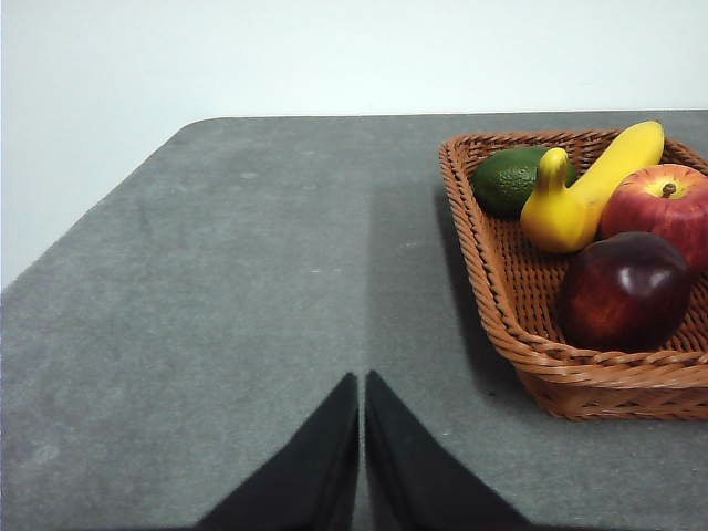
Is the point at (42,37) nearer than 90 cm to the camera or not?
Yes.
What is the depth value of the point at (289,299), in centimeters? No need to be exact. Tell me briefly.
The point at (289,299) has a depth from the camera of 35 cm.
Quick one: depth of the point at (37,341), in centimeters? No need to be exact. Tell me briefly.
The range from the camera to the point at (37,341) is 32 cm.
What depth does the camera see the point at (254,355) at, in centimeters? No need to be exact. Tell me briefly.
The distance from the camera to the point at (254,355) is 30 cm.
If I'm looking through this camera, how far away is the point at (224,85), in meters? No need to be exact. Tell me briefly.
The point at (224,85) appears at a camera distance of 0.69 m.
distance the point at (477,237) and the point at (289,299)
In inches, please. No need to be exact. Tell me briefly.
Measured in 3D, the distance from the point at (477,237) to the point at (289,299) is 5 in.
